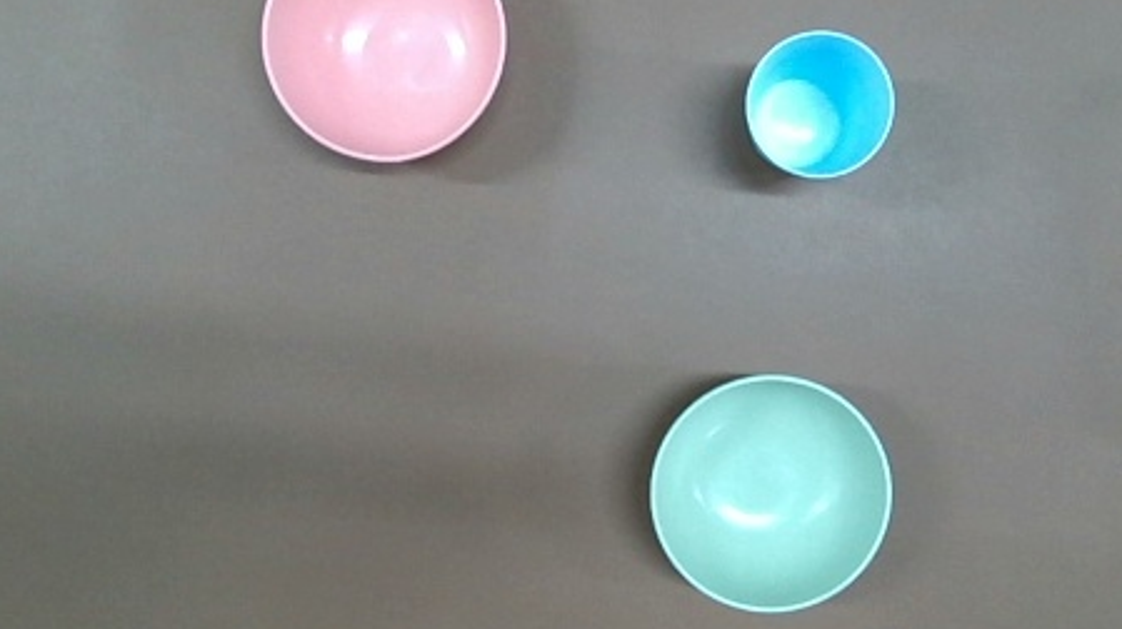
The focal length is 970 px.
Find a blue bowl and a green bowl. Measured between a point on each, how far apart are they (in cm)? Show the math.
Blue bowl: at (818, 106), depth ~ 57.9 cm
Green bowl: at (773, 482), depth ~ 58.4 cm
Gap in the image plane ~ 22.8 cm
Depth gap = 58.4 - 57.9 = 0.5 cm
Straight-line distance = sqrt(gap in the image plane**2 + depth gap**2) = sqrt(22.8**2 + 0.5**2) = 22.8 cm
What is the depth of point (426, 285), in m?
0.59
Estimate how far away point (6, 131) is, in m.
0.59
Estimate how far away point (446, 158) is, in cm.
58.4
